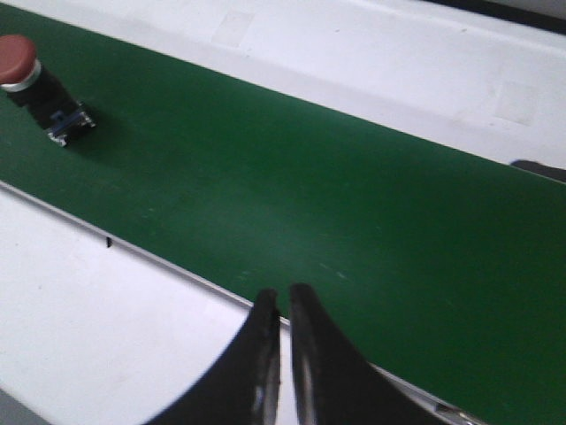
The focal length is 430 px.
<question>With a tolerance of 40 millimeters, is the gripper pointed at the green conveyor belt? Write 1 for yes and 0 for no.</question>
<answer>0</answer>
